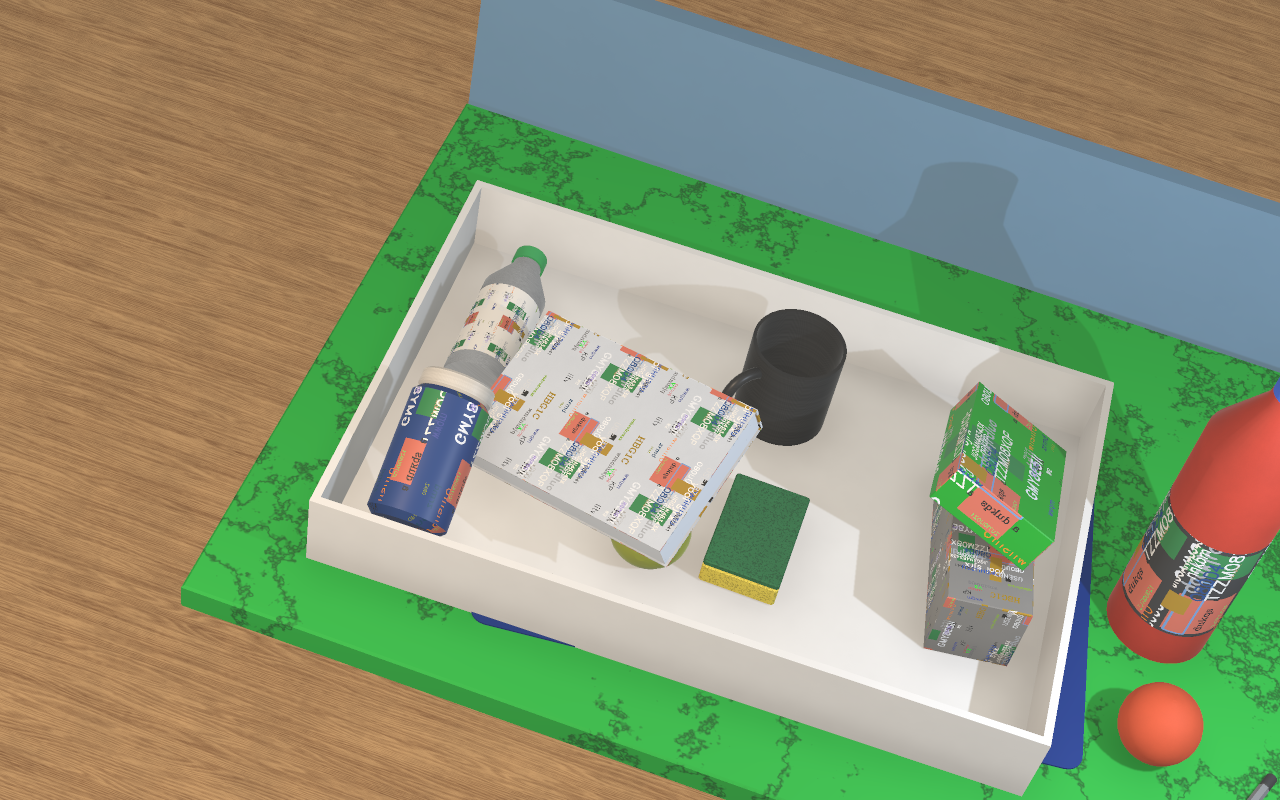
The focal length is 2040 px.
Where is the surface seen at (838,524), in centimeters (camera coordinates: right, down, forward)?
(17.0, 10.7, 175.3)

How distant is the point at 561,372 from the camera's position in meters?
1.694

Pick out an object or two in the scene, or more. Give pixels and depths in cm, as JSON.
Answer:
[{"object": "book", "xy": [612, 437], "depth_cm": 165.2}, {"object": "bottle", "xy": [501, 318], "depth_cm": 176.7}]

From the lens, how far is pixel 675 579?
168.8 centimetres

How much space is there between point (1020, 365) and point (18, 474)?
4.429ft

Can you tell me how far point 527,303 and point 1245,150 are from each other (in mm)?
1961

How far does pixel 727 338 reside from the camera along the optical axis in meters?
1.877

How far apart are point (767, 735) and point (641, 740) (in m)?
0.101

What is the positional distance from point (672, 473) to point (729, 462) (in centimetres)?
5.0

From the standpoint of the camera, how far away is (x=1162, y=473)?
1.856 meters

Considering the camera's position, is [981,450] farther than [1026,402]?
No

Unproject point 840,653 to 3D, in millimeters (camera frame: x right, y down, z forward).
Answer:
(163, 207, 1665)

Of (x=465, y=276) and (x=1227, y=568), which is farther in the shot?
(x=465, y=276)

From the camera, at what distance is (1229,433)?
5.081 ft

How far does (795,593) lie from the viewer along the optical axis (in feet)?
5.570

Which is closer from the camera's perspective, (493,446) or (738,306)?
(493,446)

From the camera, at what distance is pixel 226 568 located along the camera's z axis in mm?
1629

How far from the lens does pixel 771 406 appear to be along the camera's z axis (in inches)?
69.61
